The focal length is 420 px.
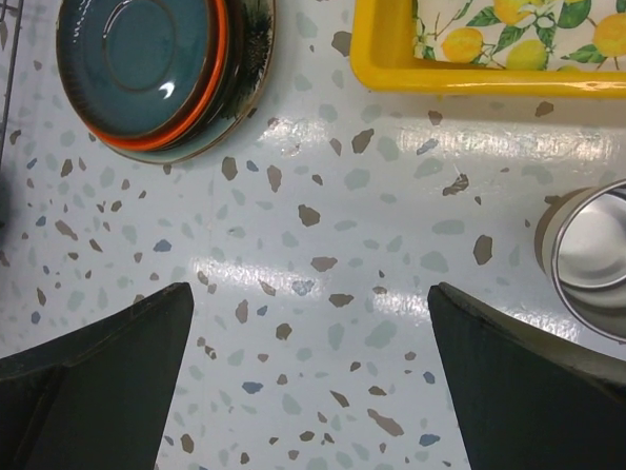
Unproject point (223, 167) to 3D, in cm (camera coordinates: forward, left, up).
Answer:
(34.0, 7.3, 5.6)

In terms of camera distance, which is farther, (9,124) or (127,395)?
(9,124)

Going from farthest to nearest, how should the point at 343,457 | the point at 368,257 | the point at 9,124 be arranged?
1. the point at 9,124
2. the point at 343,457
3. the point at 368,257

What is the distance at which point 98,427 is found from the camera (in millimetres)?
85

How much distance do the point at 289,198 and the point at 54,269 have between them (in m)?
0.267

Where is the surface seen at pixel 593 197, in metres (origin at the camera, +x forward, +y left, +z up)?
(0.189, -0.130, 0.017)

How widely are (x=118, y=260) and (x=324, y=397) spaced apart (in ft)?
0.743

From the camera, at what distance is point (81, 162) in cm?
38.7

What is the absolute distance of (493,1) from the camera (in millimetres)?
245

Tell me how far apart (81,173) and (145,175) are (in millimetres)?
75

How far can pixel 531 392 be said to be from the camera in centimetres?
8.0

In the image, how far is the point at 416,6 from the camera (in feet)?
0.847

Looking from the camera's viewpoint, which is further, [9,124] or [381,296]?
[9,124]

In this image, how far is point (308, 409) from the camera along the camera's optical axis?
33.8 centimetres

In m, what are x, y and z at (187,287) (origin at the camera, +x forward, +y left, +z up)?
(0.146, 0.044, -0.018)

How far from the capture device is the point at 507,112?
26.9cm

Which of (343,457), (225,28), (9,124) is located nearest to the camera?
(225,28)

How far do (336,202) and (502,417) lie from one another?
9.11 inches

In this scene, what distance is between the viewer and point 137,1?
30.1 cm

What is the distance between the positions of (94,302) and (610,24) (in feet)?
1.496

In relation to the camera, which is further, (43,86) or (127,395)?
(43,86)

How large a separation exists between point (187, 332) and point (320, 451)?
9.77 inches

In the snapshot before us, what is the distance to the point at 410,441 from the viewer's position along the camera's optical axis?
313 mm
